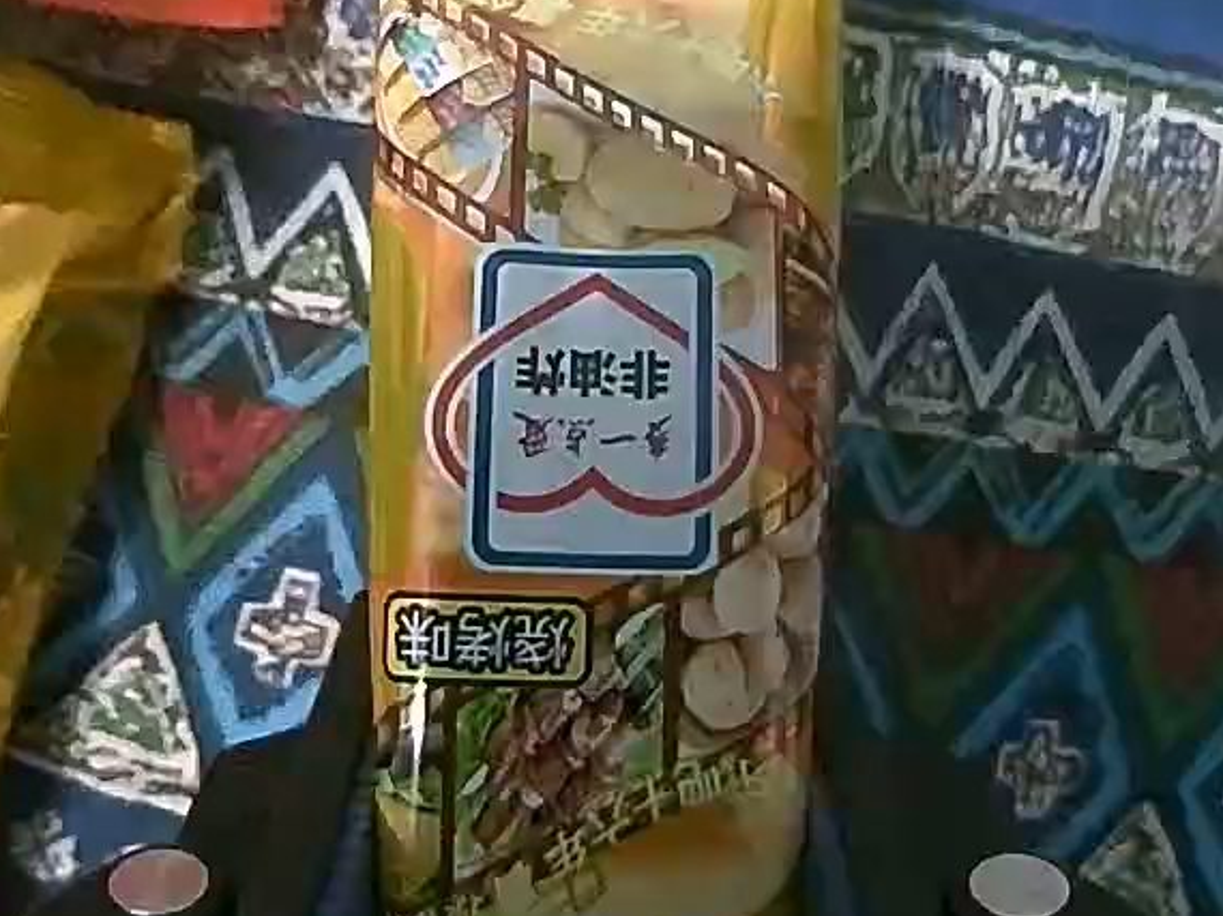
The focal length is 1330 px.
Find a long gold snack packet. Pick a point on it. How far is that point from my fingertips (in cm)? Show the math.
Where the fingertips would meet: pixel (601, 675), depth ≈ 12.9 cm
Long gold snack packet: pixel (603, 97), depth ≈ 9.9 cm
Forward = object depth - fingertip depth = 9.9 - 12.9 = -3.0 cm
Right of the fingertips ≈ 0.0 cm
Down from the fingertips ≈ -5.2 cm
Distance = sqrt(forward^2 + right^2 + down^2) = sqrt((-3.0)^2 + 0.0^2 + (-5.2)^2) = 6.0 cm
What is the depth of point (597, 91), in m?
0.099
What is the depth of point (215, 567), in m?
0.178
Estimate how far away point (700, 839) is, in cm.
8.8
